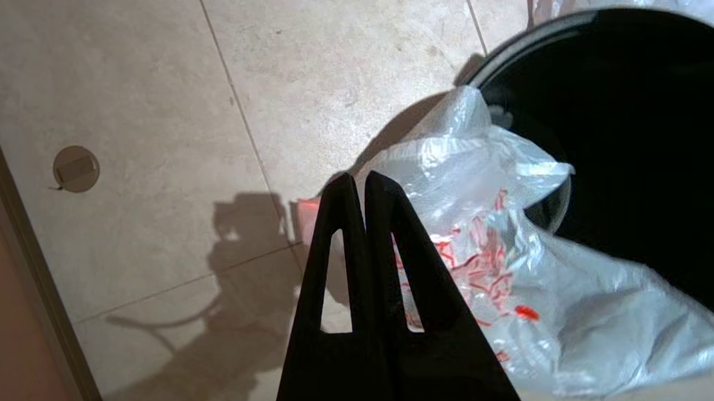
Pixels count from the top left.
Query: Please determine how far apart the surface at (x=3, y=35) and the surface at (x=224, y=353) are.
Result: 47.5 centimetres
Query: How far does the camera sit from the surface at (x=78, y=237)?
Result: 57.5 centimetres
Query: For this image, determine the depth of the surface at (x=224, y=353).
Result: 59.9 centimetres
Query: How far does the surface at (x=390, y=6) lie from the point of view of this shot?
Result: 58.1 centimetres
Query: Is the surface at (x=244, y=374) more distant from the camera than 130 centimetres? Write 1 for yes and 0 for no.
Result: 0
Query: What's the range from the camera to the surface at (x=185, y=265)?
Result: 59.3 centimetres
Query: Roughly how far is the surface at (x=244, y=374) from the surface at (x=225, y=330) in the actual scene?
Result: 6.3 centimetres
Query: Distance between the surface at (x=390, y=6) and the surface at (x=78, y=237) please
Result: 47.9 centimetres
